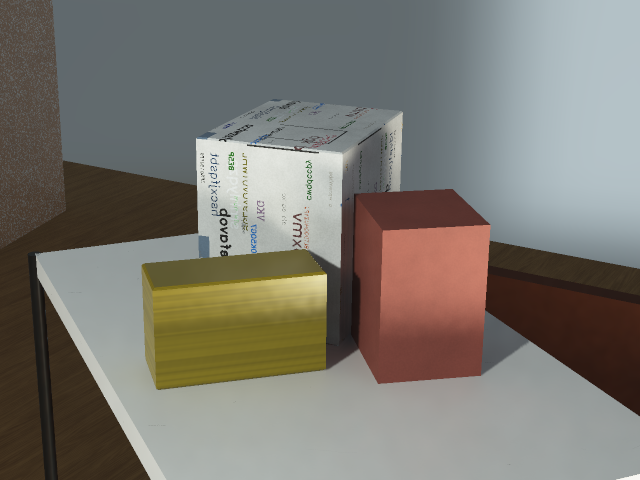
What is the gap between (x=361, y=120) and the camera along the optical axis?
1.949 ft

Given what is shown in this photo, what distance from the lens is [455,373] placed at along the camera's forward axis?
0.533 meters

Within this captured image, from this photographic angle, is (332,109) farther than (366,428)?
Yes

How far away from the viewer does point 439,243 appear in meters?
0.510

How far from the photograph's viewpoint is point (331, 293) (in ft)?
1.827

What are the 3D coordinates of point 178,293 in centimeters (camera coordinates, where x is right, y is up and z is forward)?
(-6.2, -2.4, 50.5)

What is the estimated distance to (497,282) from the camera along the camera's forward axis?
1.008 m

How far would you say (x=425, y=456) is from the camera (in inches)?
18.32

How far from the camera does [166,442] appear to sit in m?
0.474

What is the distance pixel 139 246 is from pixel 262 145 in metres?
0.181

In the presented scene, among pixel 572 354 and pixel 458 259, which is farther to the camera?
pixel 572 354

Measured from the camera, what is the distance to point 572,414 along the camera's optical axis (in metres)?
0.501

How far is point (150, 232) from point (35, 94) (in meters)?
0.846

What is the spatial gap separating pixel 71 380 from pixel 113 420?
349 millimetres

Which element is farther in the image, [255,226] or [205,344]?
[255,226]

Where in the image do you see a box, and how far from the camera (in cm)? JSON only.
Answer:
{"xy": [296, 186], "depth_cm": 54.6}

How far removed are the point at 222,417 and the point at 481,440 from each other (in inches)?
4.36

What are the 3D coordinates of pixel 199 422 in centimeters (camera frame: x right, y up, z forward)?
(-5.1, -7.8, 49.0)
